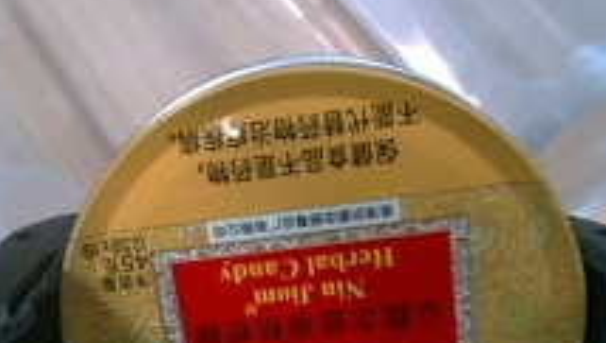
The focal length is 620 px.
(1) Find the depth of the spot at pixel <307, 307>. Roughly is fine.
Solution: Estimated at 7 cm.
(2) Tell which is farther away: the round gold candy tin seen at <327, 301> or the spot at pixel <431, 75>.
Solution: The spot at pixel <431, 75>, by depth.
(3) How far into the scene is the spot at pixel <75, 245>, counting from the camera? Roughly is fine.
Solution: Around 7 cm.
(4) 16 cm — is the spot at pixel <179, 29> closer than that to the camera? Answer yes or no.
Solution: no
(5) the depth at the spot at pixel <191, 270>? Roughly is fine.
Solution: I'd say 7 cm.
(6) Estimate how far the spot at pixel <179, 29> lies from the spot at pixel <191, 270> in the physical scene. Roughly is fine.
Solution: Close to 24 cm.
